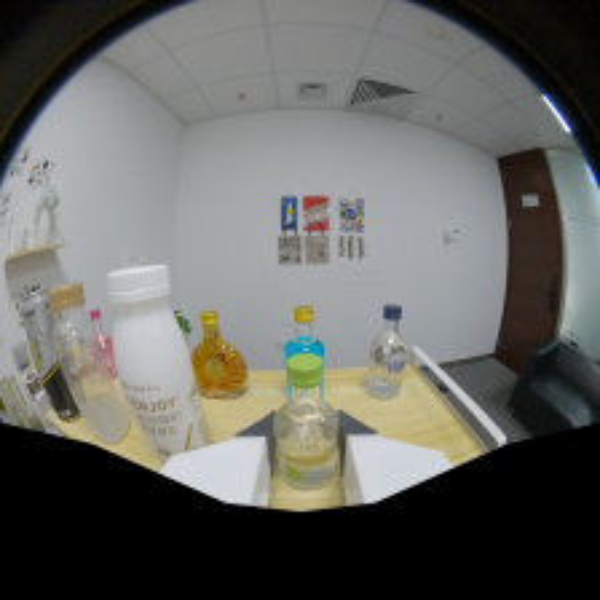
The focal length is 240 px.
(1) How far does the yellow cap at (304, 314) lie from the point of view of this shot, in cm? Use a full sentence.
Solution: The distance between the lens and the yellow cap at (304, 314) is 21.1 centimetres.
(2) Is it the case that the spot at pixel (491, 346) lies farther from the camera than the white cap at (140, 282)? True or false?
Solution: True
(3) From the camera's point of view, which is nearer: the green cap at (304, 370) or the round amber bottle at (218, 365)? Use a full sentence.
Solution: Out of the green cap at (304, 370) and the round amber bottle at (218, 365), closest to the camera is the green cap.
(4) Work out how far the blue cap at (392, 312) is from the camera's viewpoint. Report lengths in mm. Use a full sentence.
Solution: In this image, the depth of the blue cap at (392, 312) is roughly 212 millimetres.
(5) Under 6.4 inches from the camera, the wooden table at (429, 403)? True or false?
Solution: False
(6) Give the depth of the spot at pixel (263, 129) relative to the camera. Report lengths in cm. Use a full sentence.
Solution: Measured from the camera, the spot at pixel (263, 129) is 161.9 centimetres away.
